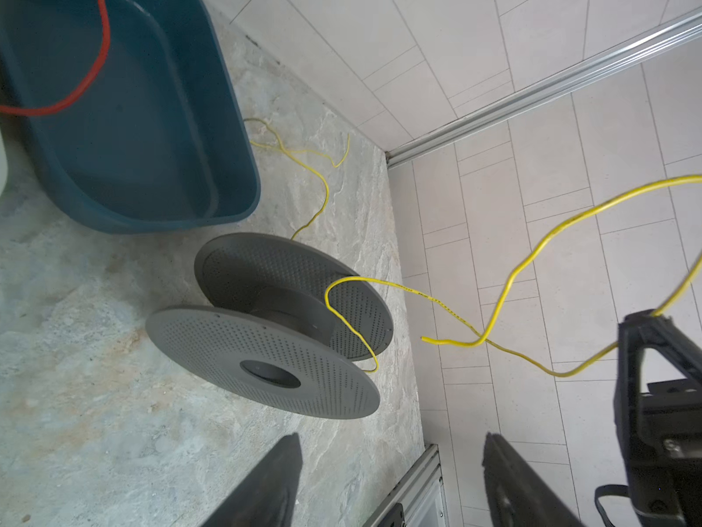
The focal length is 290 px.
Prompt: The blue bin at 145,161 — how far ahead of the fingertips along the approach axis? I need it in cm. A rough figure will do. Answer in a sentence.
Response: Ignoring sideways offset, the blue bin at 145,161 is ahead of the fingertips along the gripper's pointing direction by 25 centimetres.

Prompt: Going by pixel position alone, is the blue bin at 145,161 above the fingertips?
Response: Yes.

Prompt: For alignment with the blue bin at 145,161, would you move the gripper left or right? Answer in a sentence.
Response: In the photo, the blue bin at 145,161 is found to the left of the gripper.

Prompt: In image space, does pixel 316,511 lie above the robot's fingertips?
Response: No.

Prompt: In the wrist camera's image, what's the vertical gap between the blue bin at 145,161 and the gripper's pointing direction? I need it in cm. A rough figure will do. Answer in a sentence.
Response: In the gripper frame, the vertical correction needed to align with the blue bin at 145,161 is 6 centimetres up.

